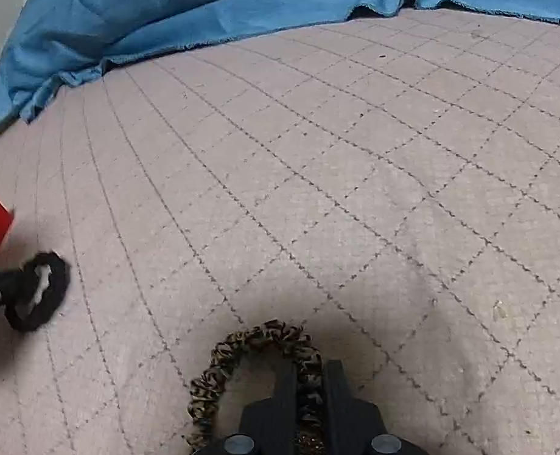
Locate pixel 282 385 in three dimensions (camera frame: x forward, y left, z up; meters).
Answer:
(0.099, 0.000, -0.044)

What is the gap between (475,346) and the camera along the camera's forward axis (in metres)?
0.110

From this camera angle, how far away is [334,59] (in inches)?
10.57

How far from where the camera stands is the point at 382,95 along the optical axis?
0.219 metres

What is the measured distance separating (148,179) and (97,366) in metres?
0.128

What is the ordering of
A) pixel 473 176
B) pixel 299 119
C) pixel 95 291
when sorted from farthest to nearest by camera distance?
1. pixel 299 119
2. pixel 95 291
3. pixel 473 176

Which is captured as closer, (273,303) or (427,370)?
(427,370)

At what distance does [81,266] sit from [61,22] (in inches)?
18.19

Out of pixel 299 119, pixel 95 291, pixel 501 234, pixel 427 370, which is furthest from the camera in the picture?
pixel 299 119

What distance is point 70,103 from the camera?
44.3cm

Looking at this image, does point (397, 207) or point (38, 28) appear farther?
point (38, 28)

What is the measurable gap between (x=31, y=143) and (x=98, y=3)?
212 mm

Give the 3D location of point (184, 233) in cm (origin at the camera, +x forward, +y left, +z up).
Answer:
(19.2, 5.0, -0.3)

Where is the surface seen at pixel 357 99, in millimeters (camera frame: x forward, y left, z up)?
(223, -47, 82)

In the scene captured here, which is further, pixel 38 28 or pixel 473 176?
pixel 38 28

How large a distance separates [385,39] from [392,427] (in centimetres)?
28.5

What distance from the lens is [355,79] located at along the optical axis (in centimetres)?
24.1

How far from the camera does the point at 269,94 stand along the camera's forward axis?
0.847ft

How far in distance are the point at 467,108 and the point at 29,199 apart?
1.170ft

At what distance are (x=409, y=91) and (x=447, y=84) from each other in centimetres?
2.6

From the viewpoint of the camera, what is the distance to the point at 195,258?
0.583ft

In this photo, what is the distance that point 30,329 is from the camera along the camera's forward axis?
183 millimetres

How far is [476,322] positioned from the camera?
0.115 meters
